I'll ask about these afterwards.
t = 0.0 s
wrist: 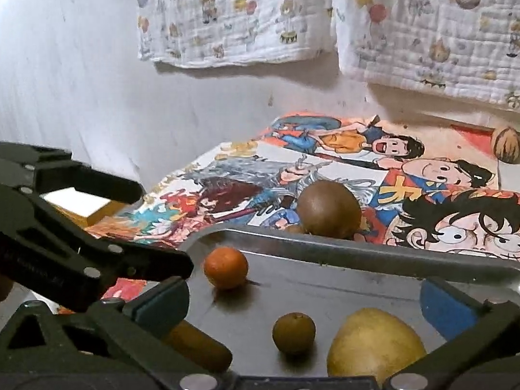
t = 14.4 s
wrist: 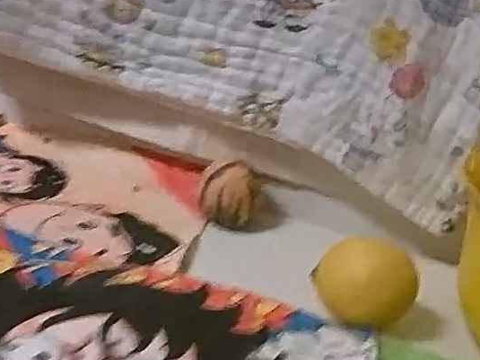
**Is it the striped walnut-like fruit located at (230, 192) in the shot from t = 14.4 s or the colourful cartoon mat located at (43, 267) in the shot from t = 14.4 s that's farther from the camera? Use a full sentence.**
Between the colourful cartoon mat located at (43, 267) in the shot from t = 14.4 s and the striped walnut-like fruit located at (230, 192) in the shot from t = 14.4 s, the one that lies farther from the camera is the striped walnut-like fruit.

